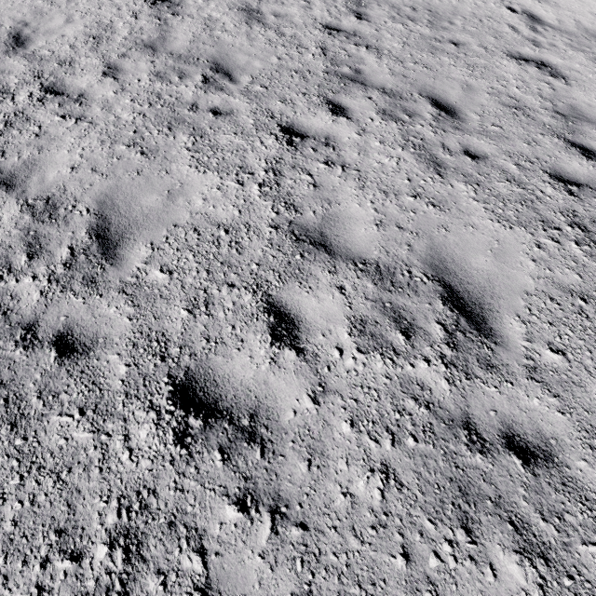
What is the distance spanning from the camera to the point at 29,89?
4941mm

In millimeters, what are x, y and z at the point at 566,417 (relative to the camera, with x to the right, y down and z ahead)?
(2395, 1067, 2656)

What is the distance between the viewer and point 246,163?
168 inches

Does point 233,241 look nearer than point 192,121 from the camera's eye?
Yes

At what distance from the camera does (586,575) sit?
2064mm

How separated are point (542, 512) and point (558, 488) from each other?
0.25 m

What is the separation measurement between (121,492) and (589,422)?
3.93 meters

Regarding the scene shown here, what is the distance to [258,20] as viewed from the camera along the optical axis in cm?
676

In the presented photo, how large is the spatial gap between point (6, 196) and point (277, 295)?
3.70m

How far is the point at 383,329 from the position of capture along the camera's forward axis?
119 inches

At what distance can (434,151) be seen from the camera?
4.62m

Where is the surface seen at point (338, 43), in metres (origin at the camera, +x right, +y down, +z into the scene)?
(0.88, -5.50, 6.44)

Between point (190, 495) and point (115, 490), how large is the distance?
55cm

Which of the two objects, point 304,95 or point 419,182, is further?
point 304,95

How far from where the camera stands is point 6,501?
84.0 inches

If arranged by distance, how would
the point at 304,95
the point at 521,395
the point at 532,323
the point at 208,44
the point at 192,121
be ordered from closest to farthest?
the point at 521,395, the point at 532,323, the point at 192,121, the point at 304,95, the point at 208,44

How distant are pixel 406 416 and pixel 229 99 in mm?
5527

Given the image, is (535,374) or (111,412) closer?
(111,412)

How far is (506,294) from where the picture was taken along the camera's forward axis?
3.30m

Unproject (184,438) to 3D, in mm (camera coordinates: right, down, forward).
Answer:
(-913, 1131, 2404)

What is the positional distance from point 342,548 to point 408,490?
0.64 meters

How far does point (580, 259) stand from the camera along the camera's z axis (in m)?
3.63

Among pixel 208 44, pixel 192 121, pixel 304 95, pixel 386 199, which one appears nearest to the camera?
pixel 386 199
